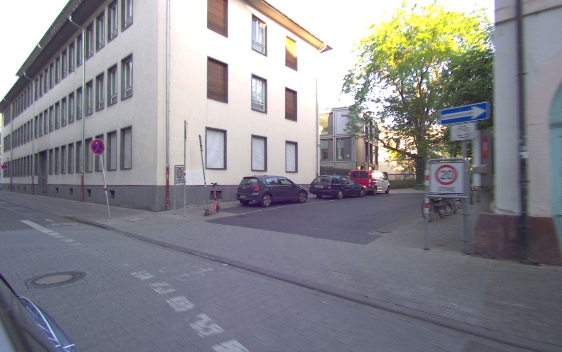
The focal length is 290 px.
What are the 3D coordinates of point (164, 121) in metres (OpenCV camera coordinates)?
(-4.93, -2.26, 12.78)

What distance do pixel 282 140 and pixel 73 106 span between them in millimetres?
15436

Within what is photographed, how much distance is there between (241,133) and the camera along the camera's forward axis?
53.5 feet

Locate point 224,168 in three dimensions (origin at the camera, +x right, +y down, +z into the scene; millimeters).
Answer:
(-2727, -315, 15355)

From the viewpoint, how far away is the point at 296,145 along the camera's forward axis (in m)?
20.3

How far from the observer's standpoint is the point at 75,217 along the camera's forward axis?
12.1 metres

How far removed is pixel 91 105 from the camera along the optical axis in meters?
18.8

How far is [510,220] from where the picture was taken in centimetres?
477

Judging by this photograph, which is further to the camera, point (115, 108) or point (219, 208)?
point (115, 108)

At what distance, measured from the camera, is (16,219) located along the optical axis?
1161 cm

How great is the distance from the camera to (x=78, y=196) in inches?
760

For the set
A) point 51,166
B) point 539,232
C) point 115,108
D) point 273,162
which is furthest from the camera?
point 51,166

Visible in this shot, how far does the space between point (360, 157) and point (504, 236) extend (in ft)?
116

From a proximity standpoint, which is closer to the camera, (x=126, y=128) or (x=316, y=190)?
(x=126, y=128)

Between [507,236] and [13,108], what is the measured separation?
49.4 meters

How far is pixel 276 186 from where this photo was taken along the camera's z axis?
14.1 m

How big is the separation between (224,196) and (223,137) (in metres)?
3.02

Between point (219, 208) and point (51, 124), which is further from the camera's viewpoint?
point (51, 124)

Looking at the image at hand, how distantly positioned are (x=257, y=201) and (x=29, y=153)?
96.9 feet

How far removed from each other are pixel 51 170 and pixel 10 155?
20.5 m

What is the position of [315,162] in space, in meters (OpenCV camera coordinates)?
(2.89, -0.92, 21.99)

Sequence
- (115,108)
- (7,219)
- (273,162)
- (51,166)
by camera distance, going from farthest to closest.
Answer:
1. (51,166)
2. (273,162)
3. (115,108)
4. (7,219)

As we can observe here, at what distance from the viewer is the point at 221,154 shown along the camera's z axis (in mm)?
15378
